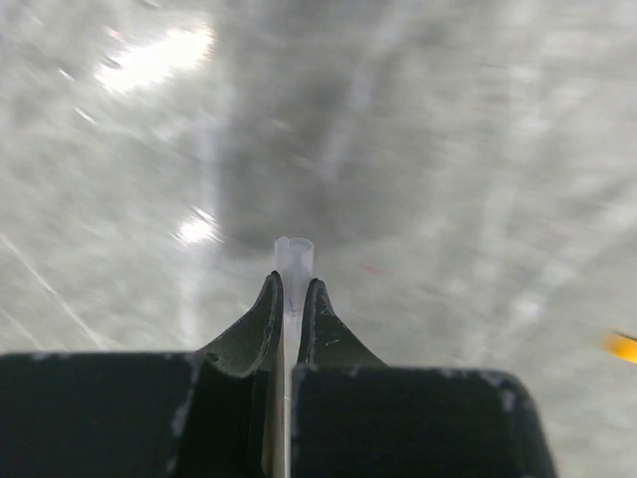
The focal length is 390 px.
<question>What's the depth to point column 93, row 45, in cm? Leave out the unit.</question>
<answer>12.3</answer>
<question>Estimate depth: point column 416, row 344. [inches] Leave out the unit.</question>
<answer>7.9</answer>
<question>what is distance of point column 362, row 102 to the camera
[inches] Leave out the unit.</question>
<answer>5.6</answer>
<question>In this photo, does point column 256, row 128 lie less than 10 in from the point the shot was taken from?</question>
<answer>yes</answer>
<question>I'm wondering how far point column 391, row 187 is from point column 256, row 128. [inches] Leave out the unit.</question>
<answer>2.3</answer>
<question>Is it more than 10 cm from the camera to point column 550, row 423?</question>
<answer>yes</answer>
